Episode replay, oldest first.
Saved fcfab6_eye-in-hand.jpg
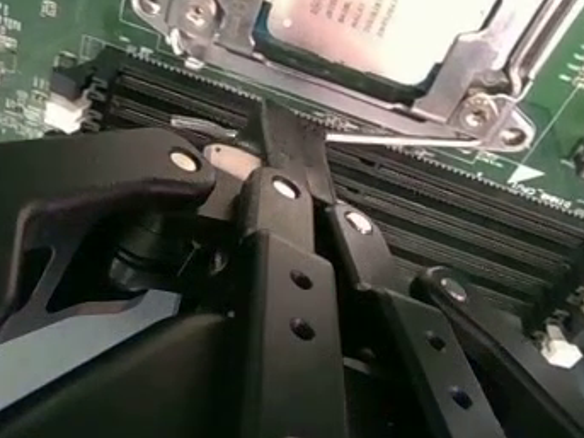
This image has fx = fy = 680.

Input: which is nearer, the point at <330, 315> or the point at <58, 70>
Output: point at <330, 315>
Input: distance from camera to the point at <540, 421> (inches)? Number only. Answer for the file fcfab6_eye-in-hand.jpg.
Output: 4.2
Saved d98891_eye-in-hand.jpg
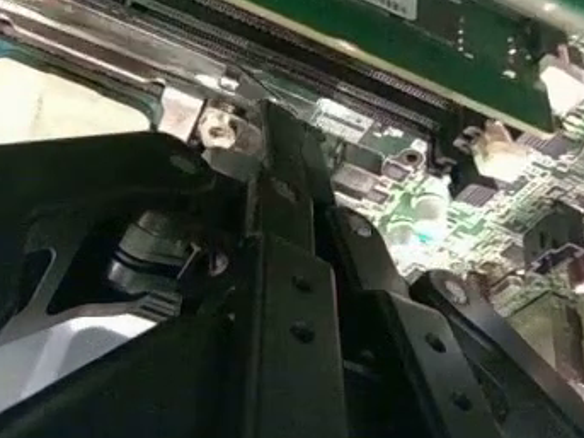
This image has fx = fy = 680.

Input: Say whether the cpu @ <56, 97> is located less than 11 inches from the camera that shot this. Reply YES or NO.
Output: YES
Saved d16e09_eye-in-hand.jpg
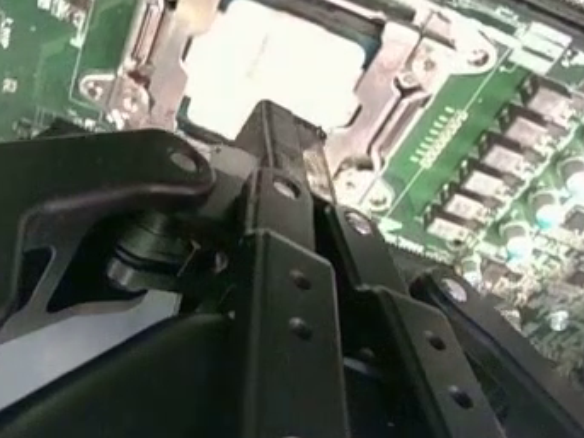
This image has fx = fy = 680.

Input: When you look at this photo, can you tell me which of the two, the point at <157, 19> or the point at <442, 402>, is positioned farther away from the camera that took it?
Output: point at <157, 19>
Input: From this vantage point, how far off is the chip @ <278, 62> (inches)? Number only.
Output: 7.1
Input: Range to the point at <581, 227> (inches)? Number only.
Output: 8.6
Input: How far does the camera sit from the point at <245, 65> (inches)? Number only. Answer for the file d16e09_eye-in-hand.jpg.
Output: 7.1
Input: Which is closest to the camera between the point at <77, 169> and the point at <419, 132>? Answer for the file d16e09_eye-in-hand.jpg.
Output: point at <77, 169>
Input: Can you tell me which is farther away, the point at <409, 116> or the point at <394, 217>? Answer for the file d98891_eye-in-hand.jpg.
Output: point at <394, 217>
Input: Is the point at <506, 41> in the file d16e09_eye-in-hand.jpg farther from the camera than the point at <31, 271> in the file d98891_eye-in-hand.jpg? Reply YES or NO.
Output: YES
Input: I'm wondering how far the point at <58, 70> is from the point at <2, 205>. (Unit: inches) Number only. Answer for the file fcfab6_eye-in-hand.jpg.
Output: 3.4
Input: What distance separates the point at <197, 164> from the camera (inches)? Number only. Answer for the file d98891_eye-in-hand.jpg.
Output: 4.7
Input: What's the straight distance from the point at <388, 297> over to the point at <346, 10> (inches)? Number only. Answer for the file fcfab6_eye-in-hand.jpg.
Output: 2.8
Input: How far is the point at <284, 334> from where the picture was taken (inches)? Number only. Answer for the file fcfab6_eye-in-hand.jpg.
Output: 3.2
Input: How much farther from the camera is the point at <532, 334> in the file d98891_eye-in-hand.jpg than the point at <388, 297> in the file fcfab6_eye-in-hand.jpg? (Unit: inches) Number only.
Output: 3.7
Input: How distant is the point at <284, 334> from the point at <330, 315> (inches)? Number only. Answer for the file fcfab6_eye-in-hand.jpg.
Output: 0.4
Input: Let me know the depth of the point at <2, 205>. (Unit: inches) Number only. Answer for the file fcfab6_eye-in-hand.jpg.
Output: 3.1
